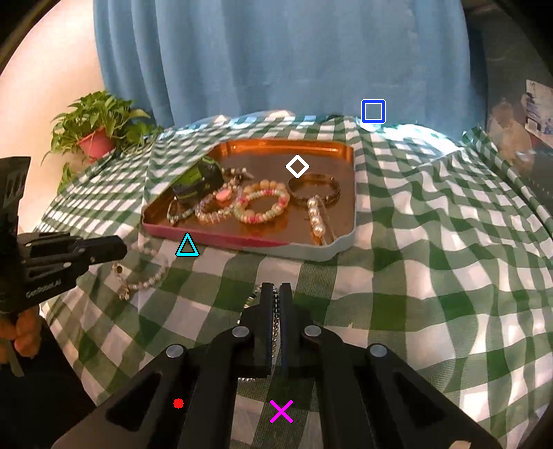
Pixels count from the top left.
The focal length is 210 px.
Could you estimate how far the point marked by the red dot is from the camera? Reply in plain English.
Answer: The z-distance from the camera to the point marked by the red dot is 2 inches.
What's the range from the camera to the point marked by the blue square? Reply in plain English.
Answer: Relative to the camera, the point marked by the blue square sits at a depth of 15 inches.
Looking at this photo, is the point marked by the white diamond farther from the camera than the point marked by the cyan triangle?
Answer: Yep
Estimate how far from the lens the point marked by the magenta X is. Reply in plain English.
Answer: In this image, the depth of the point marked by the magenta X is roughly 4 inches.
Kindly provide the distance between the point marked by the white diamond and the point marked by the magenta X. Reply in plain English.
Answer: As the crow flies, the point marked by the white diamond to the point marked by the magenta X is 12 inches.
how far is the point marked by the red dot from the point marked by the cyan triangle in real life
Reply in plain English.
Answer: Between the point marked by the cyan triangle and the point marked by the red dot, the distance is 7 inches.
